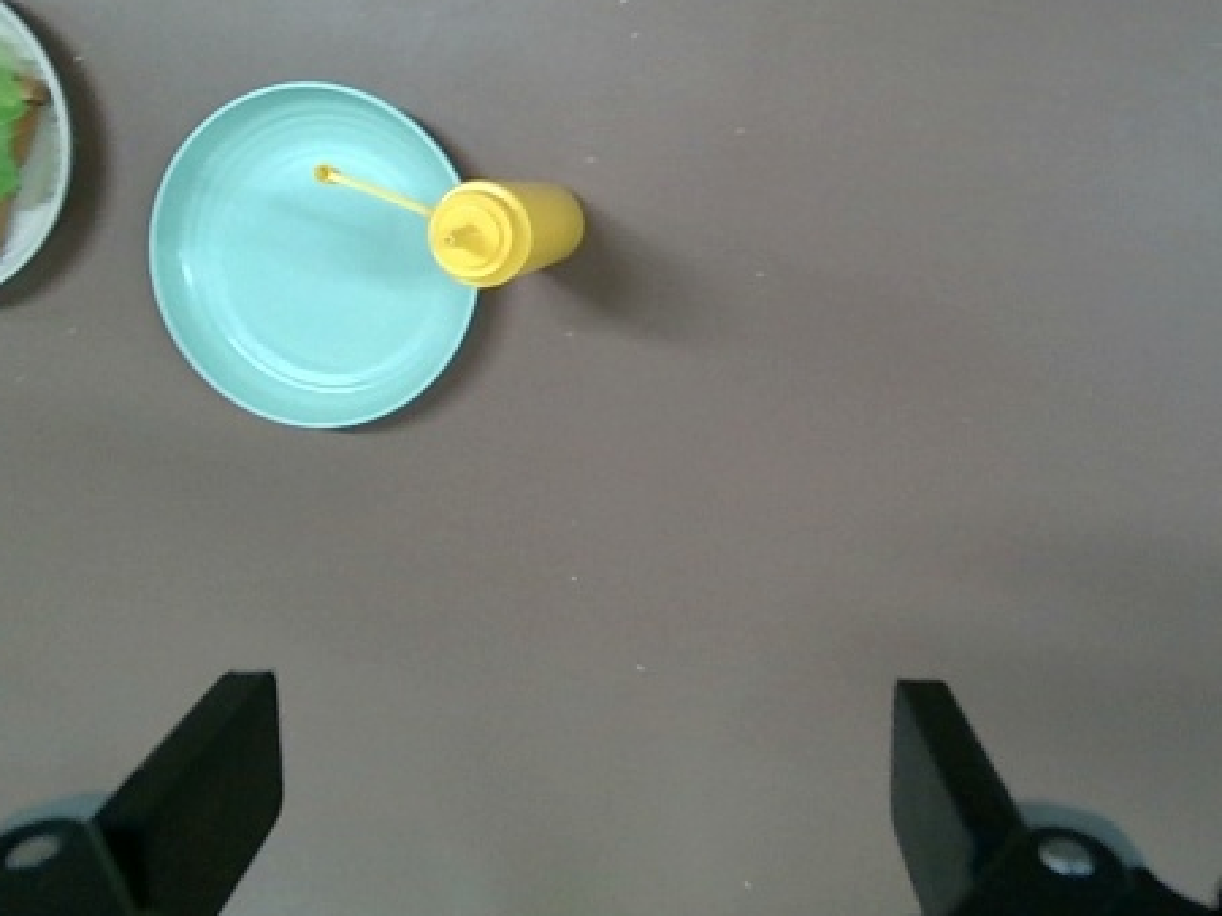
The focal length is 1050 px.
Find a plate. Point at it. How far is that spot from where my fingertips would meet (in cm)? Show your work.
Where the fingertips would meet: at (595, 703), depth ≈ 16.4 cm
Plate: at (307, 302), depth ≈ 62.2 cm
Ahead = object depth − fingertip depth = 62.2 − 16.4 = 45.8 cm
Right of the fingertips ≈ -20.1 cm
Down from the fingertips ≈ -7.1 cm
Straight-line distance = √(ahead² + right² + down²) = √(45.8² + (-20.1)² + (-7.1)²) = 50.5 cm
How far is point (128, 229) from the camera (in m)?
0.636
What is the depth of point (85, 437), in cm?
65.5
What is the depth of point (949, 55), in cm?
56.8
